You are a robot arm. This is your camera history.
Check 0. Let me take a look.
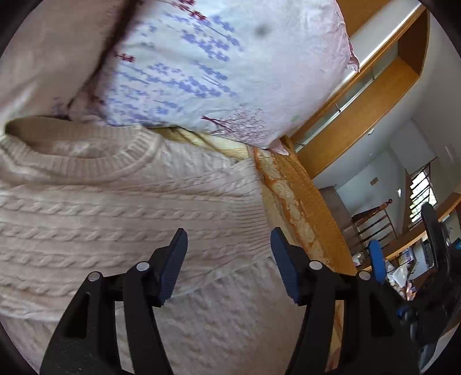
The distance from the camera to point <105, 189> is 14.0 cm.
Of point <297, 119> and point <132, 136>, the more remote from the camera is point <297, 119>.
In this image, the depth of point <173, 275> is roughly 8.1 cm.
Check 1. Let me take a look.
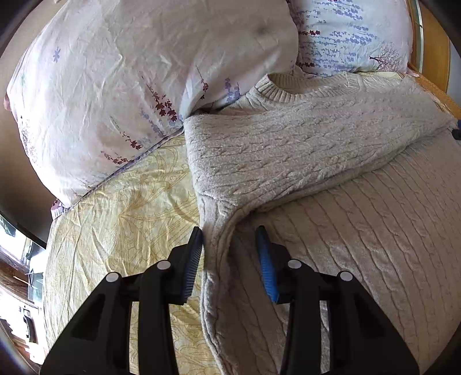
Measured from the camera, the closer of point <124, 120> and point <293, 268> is point <293, 268>.
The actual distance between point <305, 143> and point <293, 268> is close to 11.2 cm.
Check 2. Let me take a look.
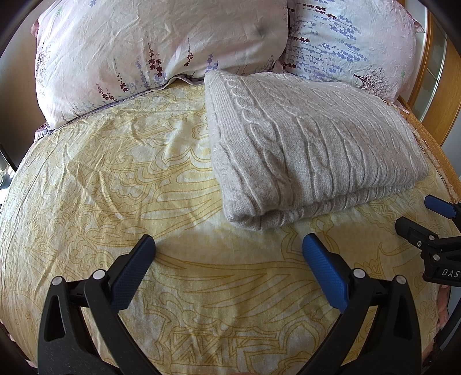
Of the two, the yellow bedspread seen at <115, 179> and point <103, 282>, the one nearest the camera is point <103, 282>.
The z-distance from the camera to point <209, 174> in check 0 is 23.0 cm.
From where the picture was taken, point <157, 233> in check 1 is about 15.9 cm away.
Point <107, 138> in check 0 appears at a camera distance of 16.9 cm.
